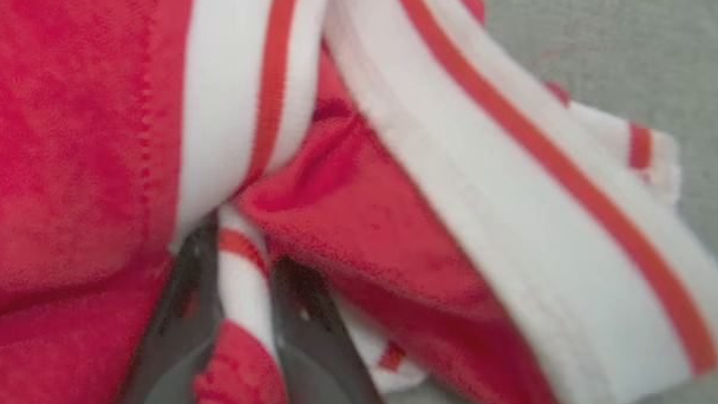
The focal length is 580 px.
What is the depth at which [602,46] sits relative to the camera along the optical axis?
0.514ft

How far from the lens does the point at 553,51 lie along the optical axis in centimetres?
15.2

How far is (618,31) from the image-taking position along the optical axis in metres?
0.163

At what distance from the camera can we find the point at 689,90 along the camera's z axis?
5.94 inches
